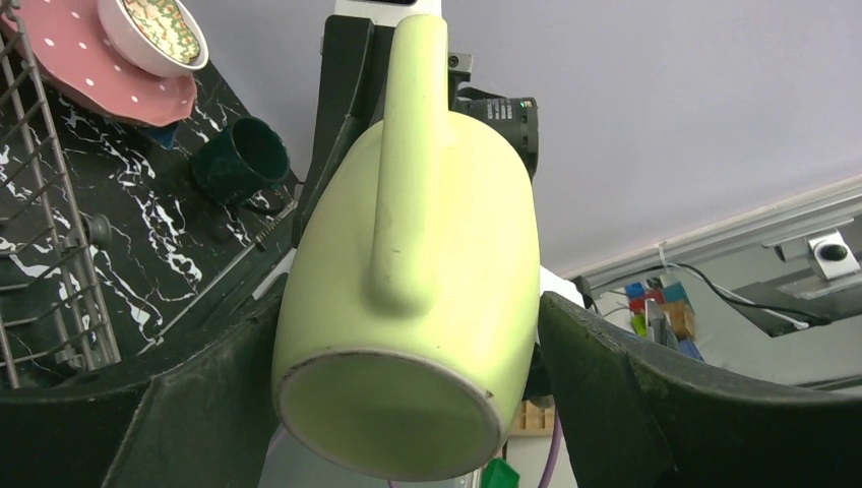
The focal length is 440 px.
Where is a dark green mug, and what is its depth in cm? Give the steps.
Position in the image: (241, 163)
Edges: (206, 193), (278, 135)
Span in the image = sqrt((278 - 206)**2 + (193 - 135)**2) = 92 px
Actual span ~ 11.6 cm
Depth = focal length * actual span / span in the image = 440 * 11.6 / 92 = 55.5 cm
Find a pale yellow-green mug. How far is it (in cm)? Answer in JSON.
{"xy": [405, 336], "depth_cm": 9.3}
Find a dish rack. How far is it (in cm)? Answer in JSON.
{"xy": [76, 350], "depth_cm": 35.5}
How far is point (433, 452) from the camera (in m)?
0.112
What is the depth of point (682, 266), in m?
0.652
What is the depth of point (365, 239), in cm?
10.6
